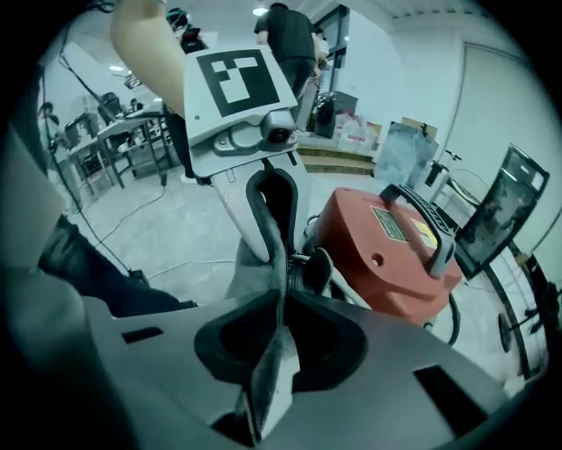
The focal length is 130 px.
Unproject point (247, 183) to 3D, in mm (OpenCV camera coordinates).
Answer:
(-33, -39, 115)

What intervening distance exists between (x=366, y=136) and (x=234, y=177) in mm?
2460

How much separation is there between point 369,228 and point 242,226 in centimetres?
12.8

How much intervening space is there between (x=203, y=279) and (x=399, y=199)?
1.948m

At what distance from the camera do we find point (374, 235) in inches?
4.64

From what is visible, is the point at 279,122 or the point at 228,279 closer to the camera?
the point at 279,122

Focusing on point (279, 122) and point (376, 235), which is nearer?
point (279, 122)

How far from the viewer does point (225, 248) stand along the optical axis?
62.5 cm

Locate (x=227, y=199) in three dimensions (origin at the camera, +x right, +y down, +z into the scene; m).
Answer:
(-0.049, -0.024, 0.110)

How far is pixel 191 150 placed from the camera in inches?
3.54

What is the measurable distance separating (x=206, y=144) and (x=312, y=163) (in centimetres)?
147.3

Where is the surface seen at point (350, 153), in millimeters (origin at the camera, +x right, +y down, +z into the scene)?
(1000, -1082, 1707)

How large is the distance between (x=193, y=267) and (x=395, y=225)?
27.97 inches

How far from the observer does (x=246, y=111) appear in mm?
81

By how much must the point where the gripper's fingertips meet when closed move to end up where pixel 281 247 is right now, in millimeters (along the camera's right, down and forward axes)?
(5, -30, 32)

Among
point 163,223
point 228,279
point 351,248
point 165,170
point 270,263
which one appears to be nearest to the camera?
point 351,248

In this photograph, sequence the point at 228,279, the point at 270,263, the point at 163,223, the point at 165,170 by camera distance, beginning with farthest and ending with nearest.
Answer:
the point at 165,170 > the point at 163,223 > the point at 228,279 > the point at 270,263

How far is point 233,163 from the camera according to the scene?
4.14 inches

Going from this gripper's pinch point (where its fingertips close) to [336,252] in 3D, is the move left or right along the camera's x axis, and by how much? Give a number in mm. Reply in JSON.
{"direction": "right", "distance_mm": 61}

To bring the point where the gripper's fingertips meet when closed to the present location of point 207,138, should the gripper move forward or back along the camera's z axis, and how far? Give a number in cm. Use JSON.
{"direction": "back", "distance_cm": 2.0}

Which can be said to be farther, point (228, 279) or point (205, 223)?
point (205, 223)

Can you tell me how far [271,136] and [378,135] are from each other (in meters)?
2.746

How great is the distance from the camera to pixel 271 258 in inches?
5.41

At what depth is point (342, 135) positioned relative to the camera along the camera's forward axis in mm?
1693

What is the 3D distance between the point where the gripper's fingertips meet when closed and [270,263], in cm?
3.4

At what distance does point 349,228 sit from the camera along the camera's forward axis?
0.120 m

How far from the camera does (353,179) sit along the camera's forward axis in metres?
1.420
